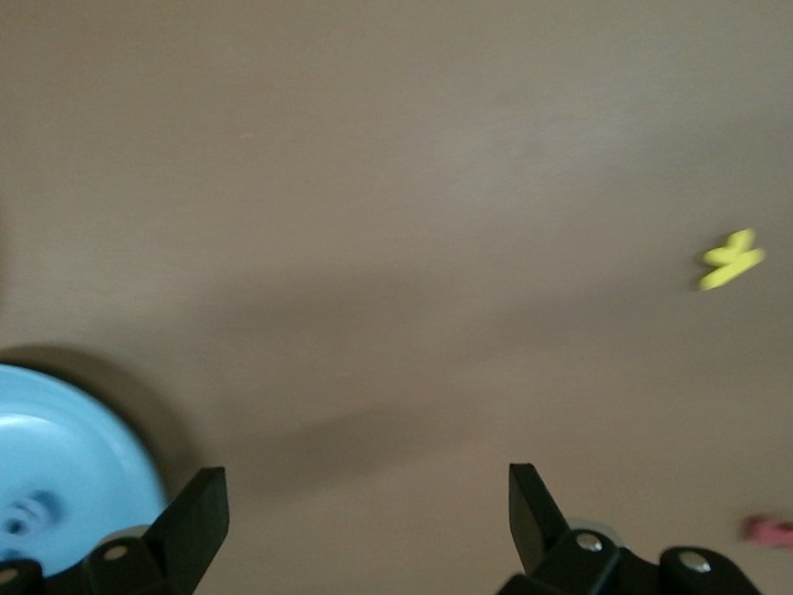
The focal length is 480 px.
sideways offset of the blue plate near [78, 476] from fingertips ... Left: 18.4 cm.
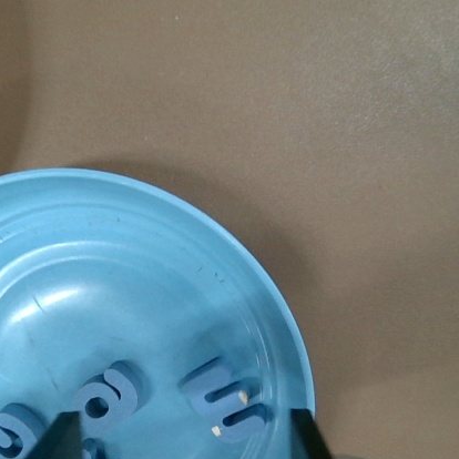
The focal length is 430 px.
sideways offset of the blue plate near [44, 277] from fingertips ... Left: 6.5 cm.
